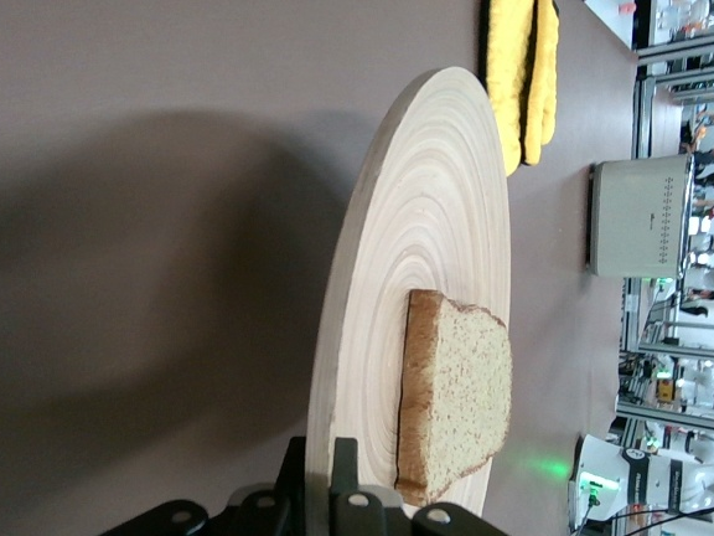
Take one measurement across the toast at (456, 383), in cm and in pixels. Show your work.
Actual size ≈ 10.7 cm
Endpoints: (447, 489), (463, 304)
Size in the image = √((463 - 447)² + (489 - 304)²) = 186 px
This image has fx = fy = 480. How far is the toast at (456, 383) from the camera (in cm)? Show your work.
Distance = focal length × actual size / size in the image = 480 × 10.7 / 186 = 27.6 cm
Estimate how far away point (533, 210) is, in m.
0.69
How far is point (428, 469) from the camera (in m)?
0.25
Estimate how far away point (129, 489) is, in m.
0.21
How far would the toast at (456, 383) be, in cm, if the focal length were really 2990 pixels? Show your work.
Distance = focal length × actual size / size in the image = 2990 × 10.7 / 186 = 172.0 cm
